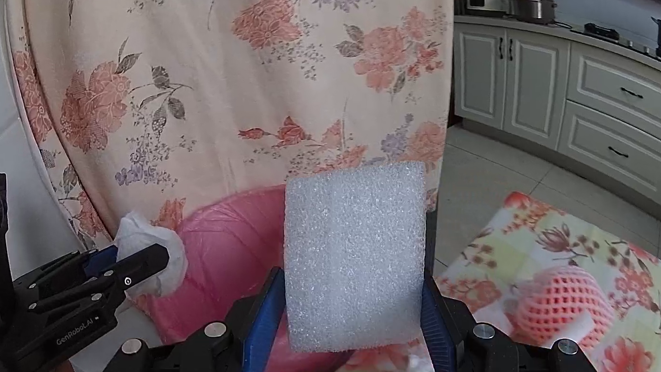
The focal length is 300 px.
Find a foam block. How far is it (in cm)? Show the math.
Position in the image: (353, 249)
Opposite edges: (284, 256), (424, 256)
Size in the image = 424 − 284 = 140 px
Real size ≈ 5.0 cm
Depth = focal length × real size / size in the image = 300 × 5.0 / 140 = 10.7 cm
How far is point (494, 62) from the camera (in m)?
1.417
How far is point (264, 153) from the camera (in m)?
0.396
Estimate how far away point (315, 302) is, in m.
0.098
